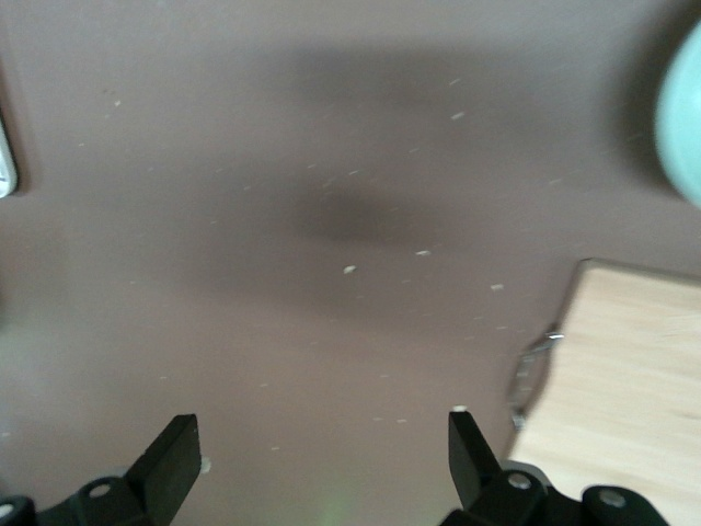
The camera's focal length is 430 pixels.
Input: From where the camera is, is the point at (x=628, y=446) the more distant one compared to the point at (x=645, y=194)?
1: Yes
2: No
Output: 1
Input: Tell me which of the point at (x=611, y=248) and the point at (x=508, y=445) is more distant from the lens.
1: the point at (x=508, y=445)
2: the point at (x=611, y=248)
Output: 1
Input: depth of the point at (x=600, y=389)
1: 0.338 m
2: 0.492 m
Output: 1
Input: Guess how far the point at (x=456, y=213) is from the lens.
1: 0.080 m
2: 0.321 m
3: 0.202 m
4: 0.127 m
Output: 2
